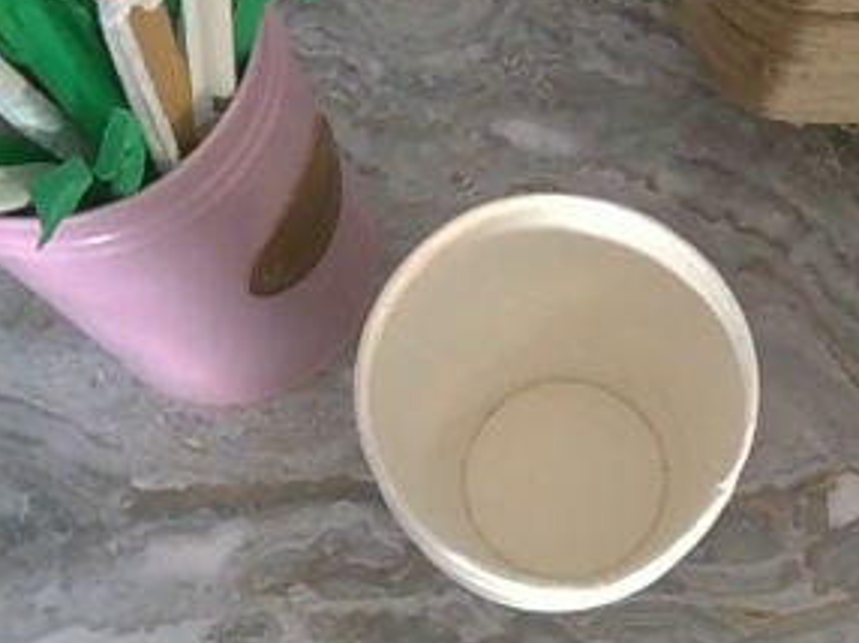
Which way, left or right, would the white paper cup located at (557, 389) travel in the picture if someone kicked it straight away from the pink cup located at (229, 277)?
Right
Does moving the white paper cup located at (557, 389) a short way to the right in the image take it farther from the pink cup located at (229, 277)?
Yes
